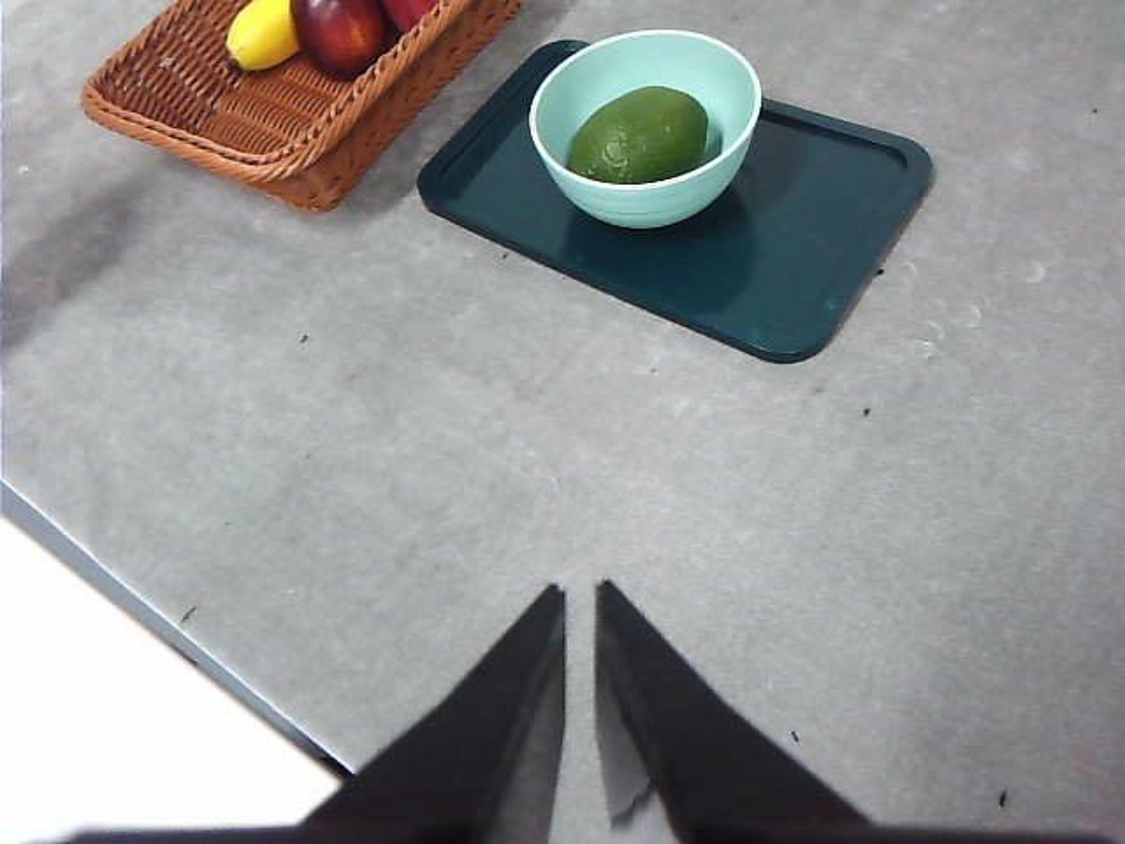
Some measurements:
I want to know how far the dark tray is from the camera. 42.3 centimetres
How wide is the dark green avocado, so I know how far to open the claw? 6.7 centimetres
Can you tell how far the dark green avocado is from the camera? 40.9 centimetres
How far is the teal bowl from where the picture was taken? 39.3 centimetres
